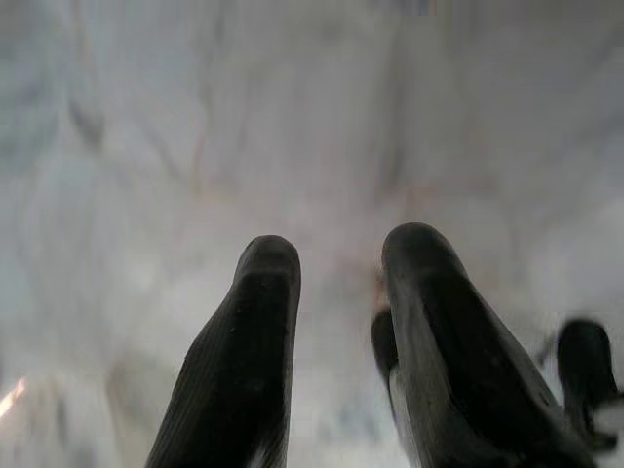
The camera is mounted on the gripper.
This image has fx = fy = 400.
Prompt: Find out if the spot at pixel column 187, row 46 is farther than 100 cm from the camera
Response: no

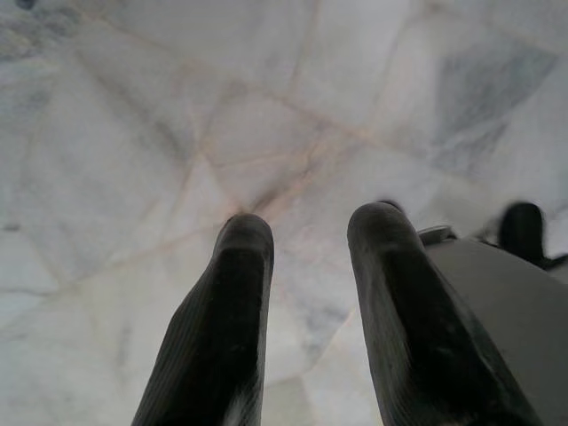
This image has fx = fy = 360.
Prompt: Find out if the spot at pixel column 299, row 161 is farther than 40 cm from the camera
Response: yes

